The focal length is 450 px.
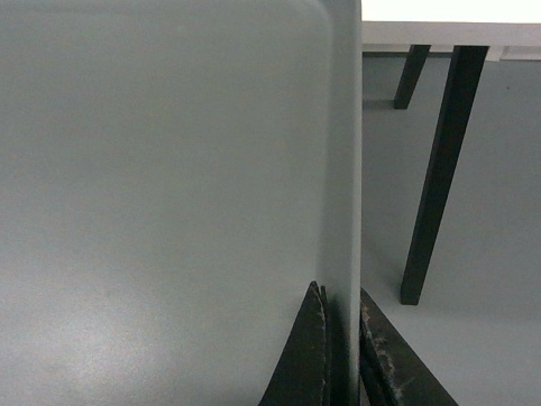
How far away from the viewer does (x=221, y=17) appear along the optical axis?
0.511ft

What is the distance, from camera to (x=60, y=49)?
0.155 m

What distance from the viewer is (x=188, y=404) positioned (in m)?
0.096

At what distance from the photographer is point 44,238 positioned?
0.116 metres

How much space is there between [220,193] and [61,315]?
48mm

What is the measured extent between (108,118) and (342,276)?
0.090m

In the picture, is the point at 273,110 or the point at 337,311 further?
the point at 273,110

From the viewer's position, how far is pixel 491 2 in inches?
12.60

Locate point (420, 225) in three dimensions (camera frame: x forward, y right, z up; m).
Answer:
(0.794, 0.267, -0.041)

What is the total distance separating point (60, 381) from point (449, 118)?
2.076 ft

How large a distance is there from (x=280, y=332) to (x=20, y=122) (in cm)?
10.0

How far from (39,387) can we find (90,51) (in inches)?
4.21

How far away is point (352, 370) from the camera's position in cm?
8.1

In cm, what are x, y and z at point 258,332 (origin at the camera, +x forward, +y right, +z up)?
(10.3, -0.3, -3.0)

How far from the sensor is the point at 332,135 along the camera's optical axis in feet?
0.411

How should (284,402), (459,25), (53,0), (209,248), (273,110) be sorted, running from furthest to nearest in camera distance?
(459,25) → (53,0) → (273,110) → (209,248) → (284,402)

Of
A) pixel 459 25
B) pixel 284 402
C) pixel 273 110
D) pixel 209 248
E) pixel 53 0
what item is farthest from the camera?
pixel 459 25

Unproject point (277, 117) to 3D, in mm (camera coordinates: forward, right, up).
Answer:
(134, 2, 26)

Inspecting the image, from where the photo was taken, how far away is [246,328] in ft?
0.338

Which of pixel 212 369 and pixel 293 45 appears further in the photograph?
pixel 293 45

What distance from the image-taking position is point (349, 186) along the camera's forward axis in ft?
0.341

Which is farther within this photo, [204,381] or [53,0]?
[53,0]

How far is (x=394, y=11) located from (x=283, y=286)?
27.8cm
